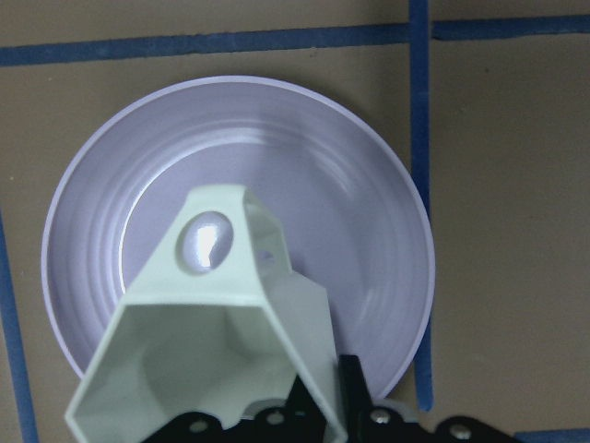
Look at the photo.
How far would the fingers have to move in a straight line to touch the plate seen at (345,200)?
98 millimeters
